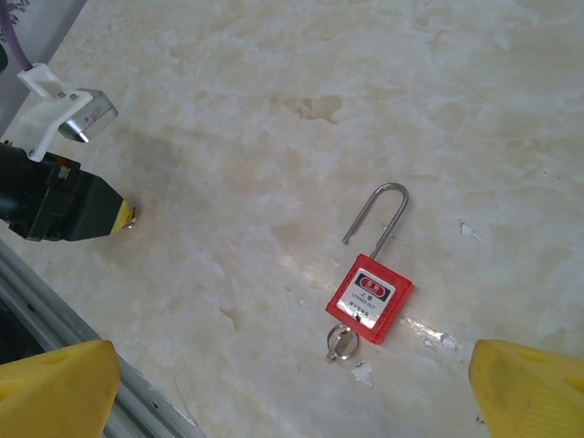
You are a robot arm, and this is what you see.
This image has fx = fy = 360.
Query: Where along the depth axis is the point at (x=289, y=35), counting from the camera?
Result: 36.0 cm
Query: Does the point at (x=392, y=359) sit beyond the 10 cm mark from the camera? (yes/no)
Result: yes
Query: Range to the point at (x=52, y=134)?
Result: 26.4 cm
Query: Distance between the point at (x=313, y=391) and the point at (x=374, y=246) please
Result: 10.8 cm
